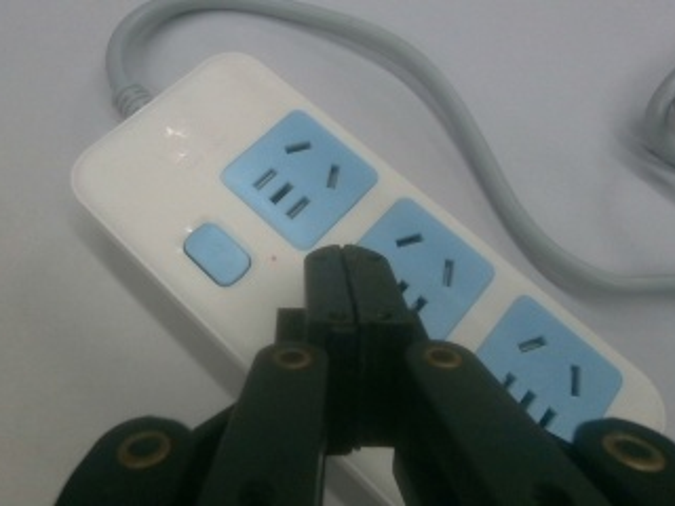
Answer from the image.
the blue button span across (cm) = 1.2
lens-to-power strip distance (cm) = 12.9
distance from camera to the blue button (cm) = 12.2
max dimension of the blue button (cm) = 1.8
